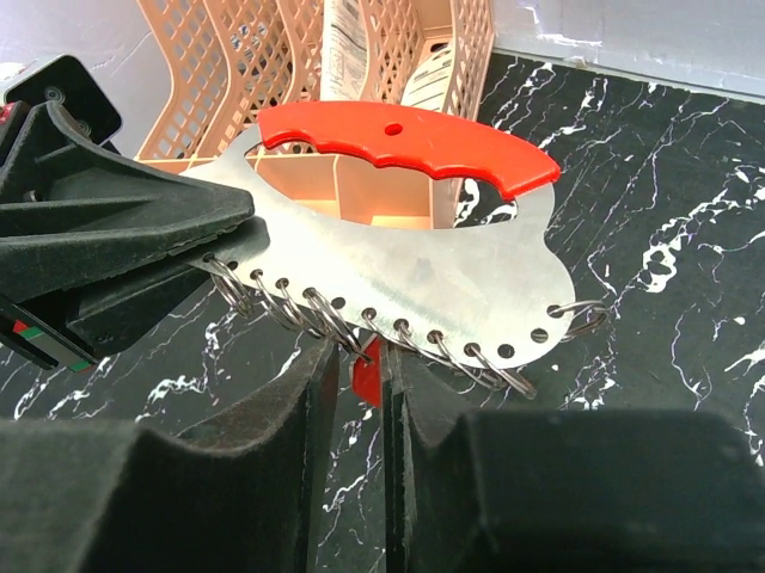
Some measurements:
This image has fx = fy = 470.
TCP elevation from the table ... 22.0 centimetres
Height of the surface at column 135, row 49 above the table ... 11.1 centimetres
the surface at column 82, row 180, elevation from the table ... 25.8 centimetres
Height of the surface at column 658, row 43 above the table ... 1.6 centimetres
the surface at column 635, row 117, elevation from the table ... 0.0 centimetres
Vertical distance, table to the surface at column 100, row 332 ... 23.8 centimetres
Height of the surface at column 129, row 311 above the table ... 23.9 centimetres
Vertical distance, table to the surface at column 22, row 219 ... 27.3 centimetres
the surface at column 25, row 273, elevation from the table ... 26.9 centimetres
